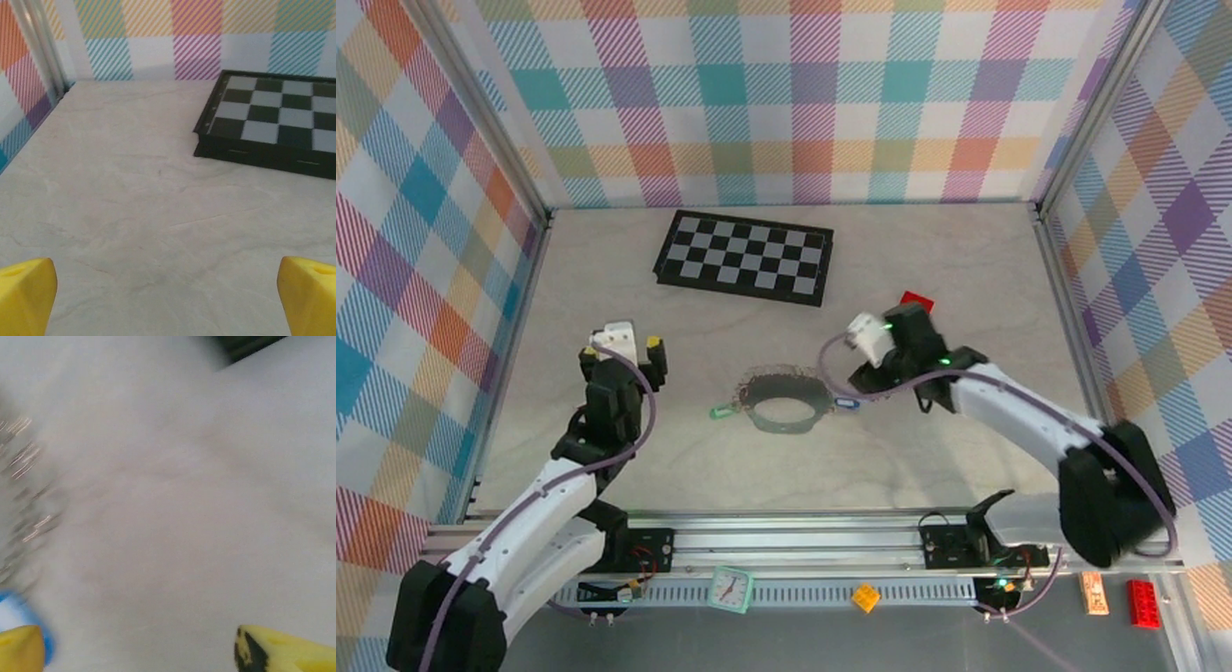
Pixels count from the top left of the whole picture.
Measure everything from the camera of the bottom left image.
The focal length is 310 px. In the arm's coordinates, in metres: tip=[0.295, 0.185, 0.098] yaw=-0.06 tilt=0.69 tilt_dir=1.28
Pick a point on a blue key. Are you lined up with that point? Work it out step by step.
Blue key: at (12, 611)
Spot straight below the gripper: (111, 618)
Error right in the image ~ -0.055 m
Error up in the image ~ 0.005 m
Image right, in the arm's axes = (cos(yaw), sin(yaw)) = (cos(-0.06), sin(-0.06)) = (0.998, -0.060)
Image up, in the arm's axes = (-sin(yaw), cos(yaw)) = (0.060, 0.998)
Move = error right * image right + error up * image up = -0.055 * (0.998, -0.060) + 0.005 * (0.060, 0.998) = (-0.055, 0.008) m
Target = tip + move = (0.295, 0.185) + (-0.055, 0.008) = (0.240, 0.193) m
Distance to move = sqrt((-0.055)**2 + 0.008**2) = 0.056 m
Lined up (within 0.02 m)? 0.056 >= 0.02, so no
